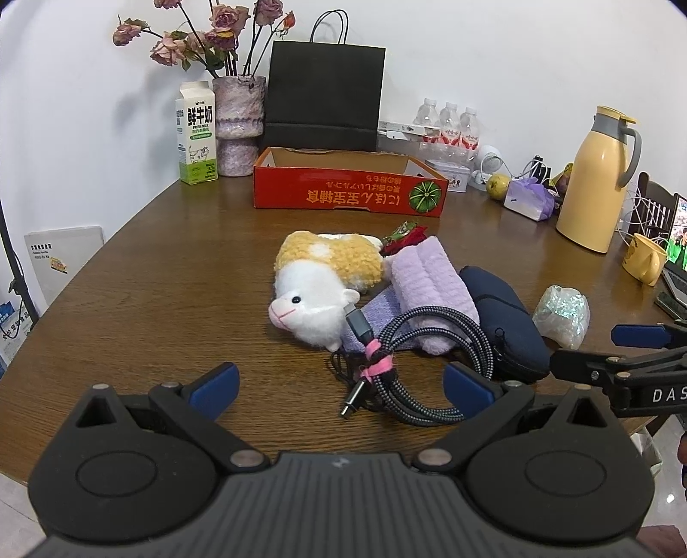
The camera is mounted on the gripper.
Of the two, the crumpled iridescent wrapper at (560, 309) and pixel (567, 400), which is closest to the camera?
The nearer one is pixel (567, 400).
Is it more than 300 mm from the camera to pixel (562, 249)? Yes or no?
Yes
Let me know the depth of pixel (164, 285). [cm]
Pixel (164, 285) sits about 30.4 cm away.
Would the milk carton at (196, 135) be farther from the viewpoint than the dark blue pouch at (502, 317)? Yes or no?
Yes
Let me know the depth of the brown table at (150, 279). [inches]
About 12.2 in.
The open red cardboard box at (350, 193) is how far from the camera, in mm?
The depth is 507 mm.
